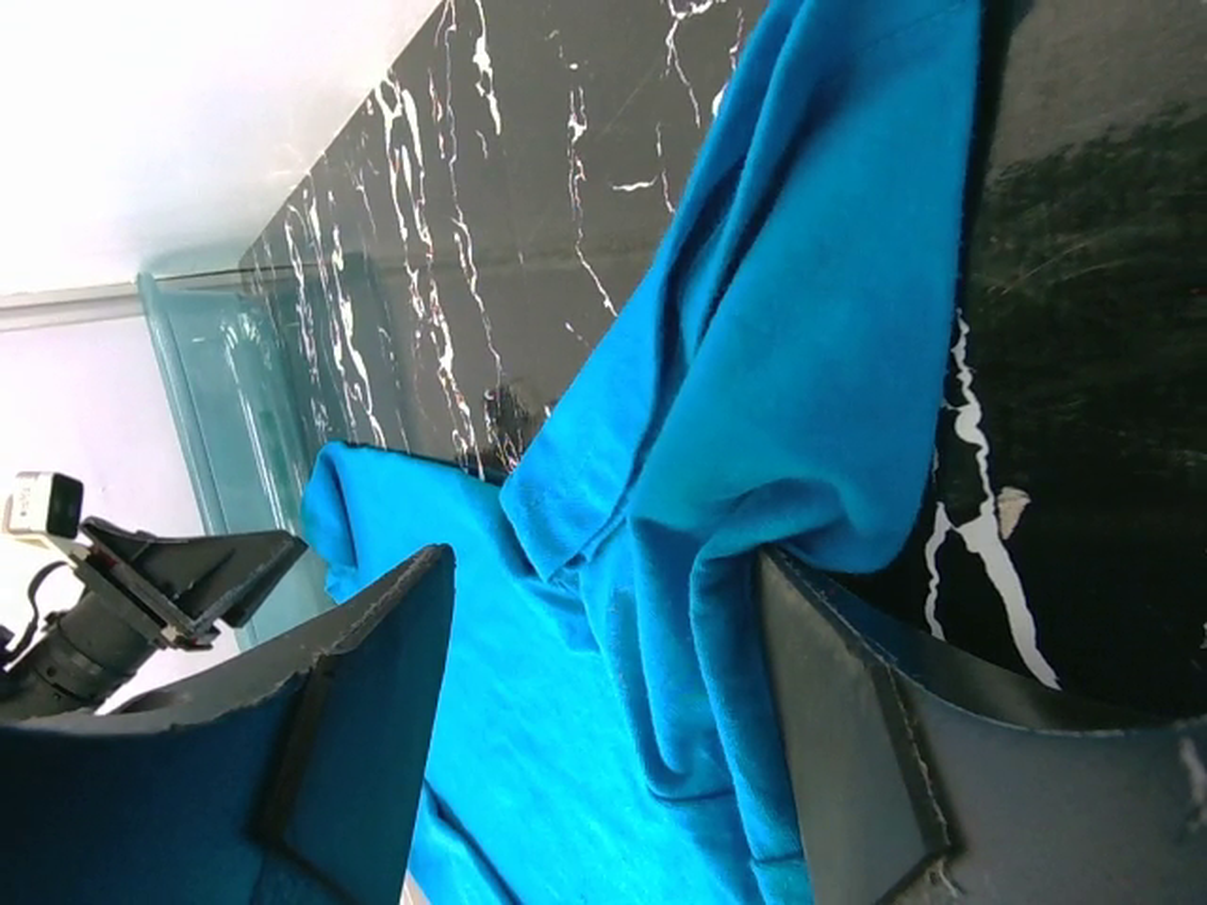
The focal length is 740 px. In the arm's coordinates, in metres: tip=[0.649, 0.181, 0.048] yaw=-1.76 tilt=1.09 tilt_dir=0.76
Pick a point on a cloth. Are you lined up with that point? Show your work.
Cloth: pixel (757, 400)
Where the gripper would land, going straight down: (633, 547)
Offset right in the image ~ 0.027 m
Offset up in the image ~ 0.036 m
Image right, in the arm's axes = (cos(yaw), sin(yaw)) = (cos(-1.76), sin(-1.76)) = (-0.188, -0.982)
Image up, in the arm's axes = (-sin(yaw), cos(yaw)) = (0.982, -0.188)
Move = offset right * image right + offset up * image up = 0.027 * (-0.188, -0.982) + 0.036 * (0.982, -0.188) = (0.030, -0.033) m
Target = tip + move = (0.649, 0.181) + (0.030, -0.033) = (0.679, 0.148) m
Length of the move = sqrt(0.030**2 + (-0.033)**2) = 0.045 m
Lined up (within 0.02 m)? 0.045 >= 0.02, so no
